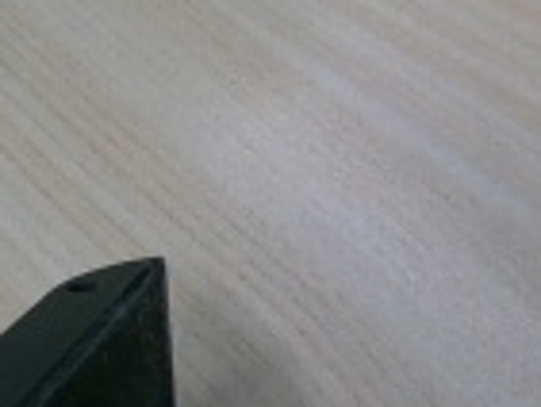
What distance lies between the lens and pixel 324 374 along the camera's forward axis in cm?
10.9

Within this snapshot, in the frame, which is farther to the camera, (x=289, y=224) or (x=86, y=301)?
(x=289, y=224)

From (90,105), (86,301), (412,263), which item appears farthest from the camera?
(90,105)

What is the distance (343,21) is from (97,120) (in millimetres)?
42

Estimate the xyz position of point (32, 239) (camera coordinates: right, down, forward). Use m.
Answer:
(-0.033, 0.005, 0.126)

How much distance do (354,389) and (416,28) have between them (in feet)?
0.204

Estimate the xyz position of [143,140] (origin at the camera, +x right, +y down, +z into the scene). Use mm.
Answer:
(-19, -9, 133)

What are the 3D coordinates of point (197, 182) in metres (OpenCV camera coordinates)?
(-0.010, -0.003, 0.127)

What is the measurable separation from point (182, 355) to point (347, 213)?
30mm

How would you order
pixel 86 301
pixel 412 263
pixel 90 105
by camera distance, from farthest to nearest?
pixel 90 105 → pixel 412 263 → pixel 86 301

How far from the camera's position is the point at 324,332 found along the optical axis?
0.112m

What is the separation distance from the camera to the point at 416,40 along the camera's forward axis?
0.136 metres

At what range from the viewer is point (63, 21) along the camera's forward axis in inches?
5.83

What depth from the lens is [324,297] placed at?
4.50 inches

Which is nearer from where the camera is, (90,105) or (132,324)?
(132,324)

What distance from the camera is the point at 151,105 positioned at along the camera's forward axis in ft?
0.446

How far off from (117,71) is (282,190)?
0.036 meters

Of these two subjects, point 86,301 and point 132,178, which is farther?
point 132,178

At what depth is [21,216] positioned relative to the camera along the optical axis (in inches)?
5.06

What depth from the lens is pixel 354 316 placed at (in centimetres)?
11.2

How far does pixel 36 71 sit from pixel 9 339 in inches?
3.03

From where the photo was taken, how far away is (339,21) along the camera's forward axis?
0.460ft
